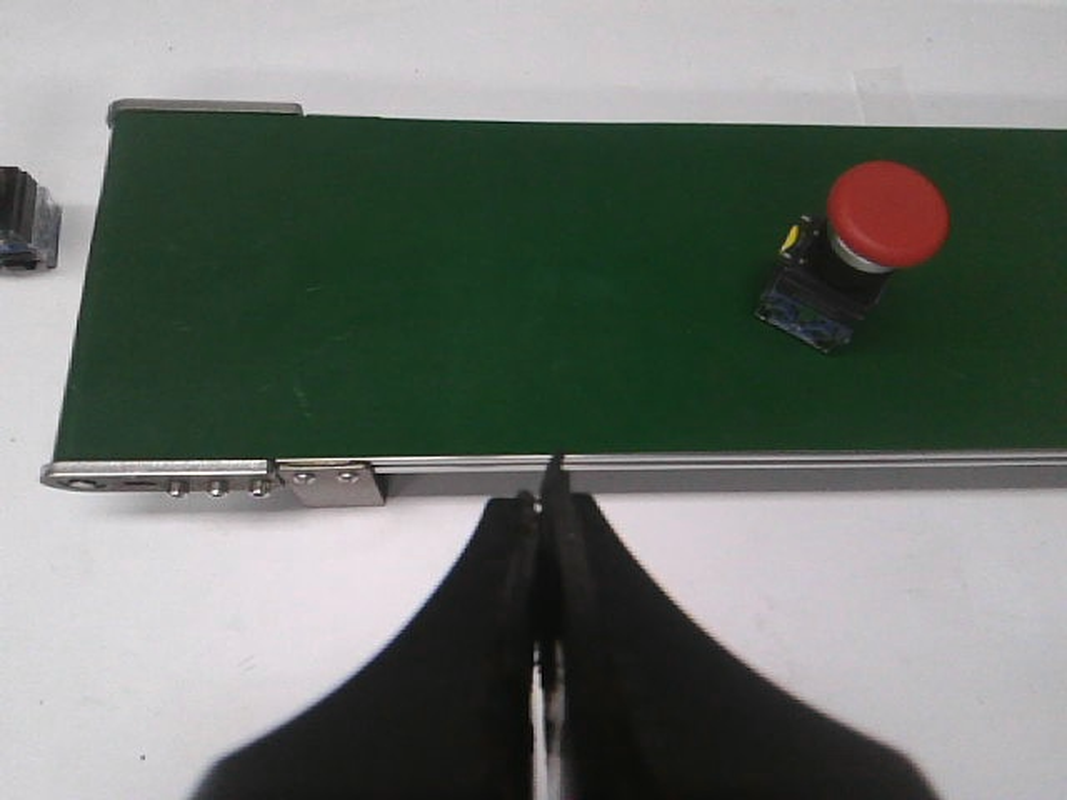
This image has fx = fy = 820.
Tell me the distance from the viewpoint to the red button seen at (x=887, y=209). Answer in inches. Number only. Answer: 10.4
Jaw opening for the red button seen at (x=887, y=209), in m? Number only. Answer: 0.038
